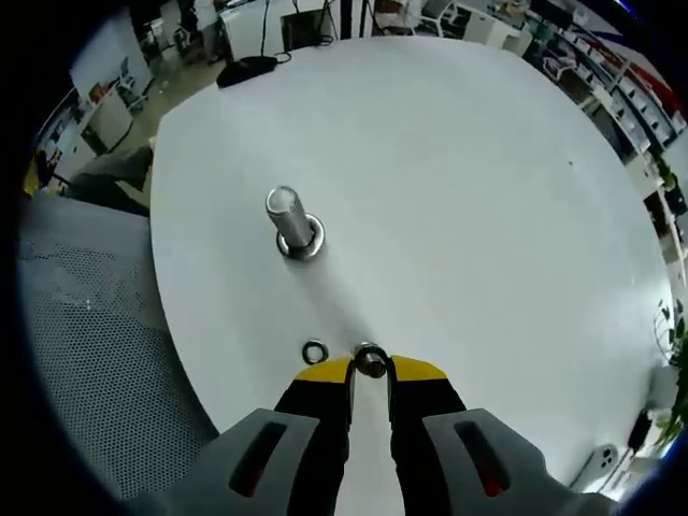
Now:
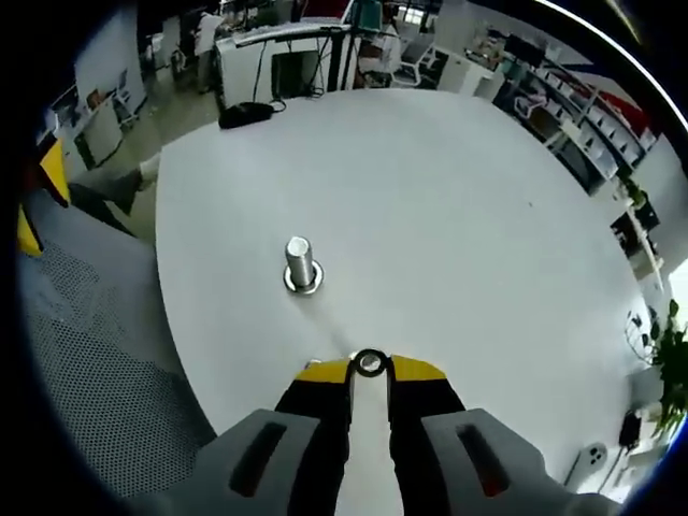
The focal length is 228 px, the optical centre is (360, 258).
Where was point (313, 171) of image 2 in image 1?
[319, 117]
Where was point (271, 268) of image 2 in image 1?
[267, 232]
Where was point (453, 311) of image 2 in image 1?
[483, 281]
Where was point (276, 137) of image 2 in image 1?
[280, 87]
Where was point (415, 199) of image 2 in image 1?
[440, 146]
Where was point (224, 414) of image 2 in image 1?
[219, 395]
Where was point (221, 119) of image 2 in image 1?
[220, 77]
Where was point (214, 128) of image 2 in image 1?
[213, 87]
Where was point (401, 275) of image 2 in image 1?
[423, 235]
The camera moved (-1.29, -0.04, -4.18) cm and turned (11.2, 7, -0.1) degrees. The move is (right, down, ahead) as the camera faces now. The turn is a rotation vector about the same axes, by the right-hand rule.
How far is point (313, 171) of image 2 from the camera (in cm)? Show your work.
Same point in image 1: (319, 117)
Lens distortion: too large to triangulate
Estimated depth ≈ 29.3 cm
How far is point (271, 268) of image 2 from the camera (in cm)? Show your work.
Same point in image 1: (267, 232)
Lens distortion: small
Without the rotation = (267, 232) rotated by (-11.2, -7, 0.1) degrees = (233, 276)
Parallax in x = 233 − 271 = -38 px
Pixels from centre = 233 − 360 = -127 px
Depth = (focal length × move right − pixels from centre × move ahead) ÷ parallax = (228 × (-1.29) − (-127) × (-4.18)) ÷ (-38) = (-294.12 − 530.86) ÷ (-38) = -824.98 ÷ (-38) = 21.7 cm
